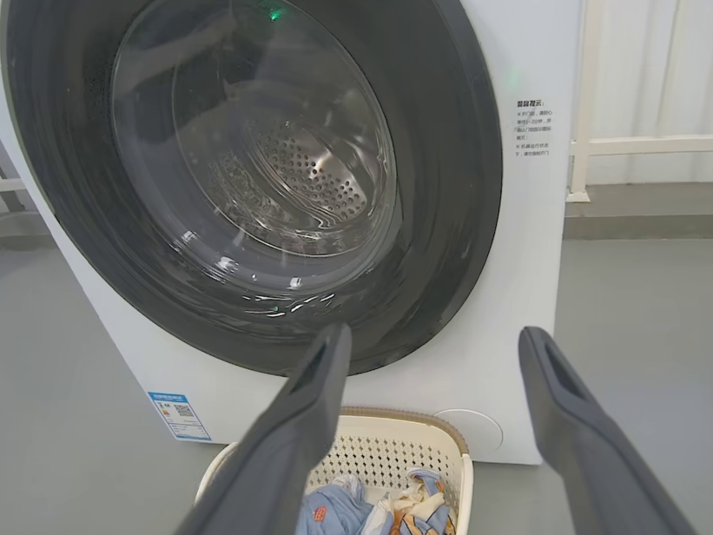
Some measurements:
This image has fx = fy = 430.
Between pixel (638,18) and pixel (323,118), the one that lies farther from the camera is pixel (638,18).
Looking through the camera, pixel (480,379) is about 49.7 cm away.
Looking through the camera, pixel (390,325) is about 43.2 cm away.
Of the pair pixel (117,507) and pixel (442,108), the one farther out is pixel (117,507).
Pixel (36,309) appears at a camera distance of 125.5 cm.
